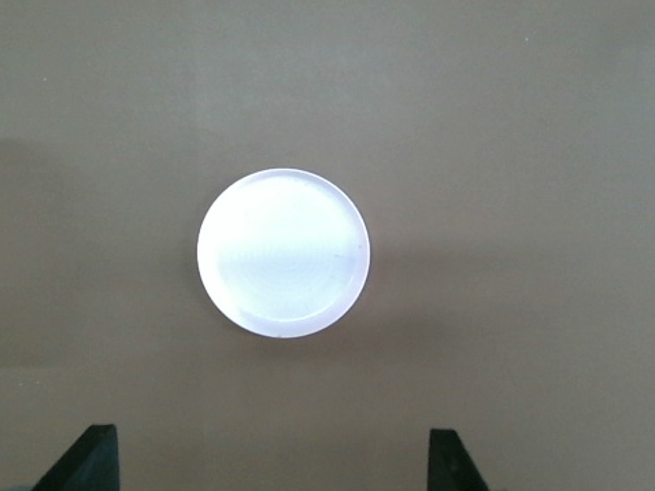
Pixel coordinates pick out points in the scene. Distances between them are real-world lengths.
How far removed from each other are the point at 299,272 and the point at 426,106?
0.738 feet

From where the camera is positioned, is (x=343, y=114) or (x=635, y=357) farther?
(x=635, y=357)

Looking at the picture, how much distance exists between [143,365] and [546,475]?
497 mm

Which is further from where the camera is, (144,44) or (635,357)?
(635,357)

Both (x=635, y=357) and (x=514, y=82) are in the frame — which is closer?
(x=514, y=82)

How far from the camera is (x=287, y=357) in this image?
0.607m

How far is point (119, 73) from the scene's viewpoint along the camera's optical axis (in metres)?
0.550

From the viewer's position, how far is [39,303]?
58.7cm

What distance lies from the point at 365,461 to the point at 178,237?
0.341 metres

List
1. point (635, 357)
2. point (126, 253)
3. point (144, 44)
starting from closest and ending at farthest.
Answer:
1. point (144, 44)
2. point (126, 253)
3. point (635, 357)

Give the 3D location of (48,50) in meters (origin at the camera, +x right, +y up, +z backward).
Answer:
(-0.292, 0.204, -0.543)

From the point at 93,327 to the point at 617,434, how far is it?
62.7cm

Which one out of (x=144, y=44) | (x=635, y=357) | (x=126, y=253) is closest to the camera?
(x=144, y=44)

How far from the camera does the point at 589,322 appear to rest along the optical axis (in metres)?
0.612

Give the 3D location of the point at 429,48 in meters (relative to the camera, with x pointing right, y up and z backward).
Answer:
(0.106, 0.206, -0.557)

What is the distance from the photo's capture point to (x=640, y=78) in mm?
569

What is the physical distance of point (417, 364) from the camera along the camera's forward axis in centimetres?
61.3

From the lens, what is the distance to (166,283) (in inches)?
23.16

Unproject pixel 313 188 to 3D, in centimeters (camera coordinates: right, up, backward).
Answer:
(-1.6, 6.1, -57.2)

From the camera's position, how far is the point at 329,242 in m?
0.585

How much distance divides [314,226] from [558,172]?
27.2 cm

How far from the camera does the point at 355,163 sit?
1.882 feet

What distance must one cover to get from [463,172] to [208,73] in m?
0.291
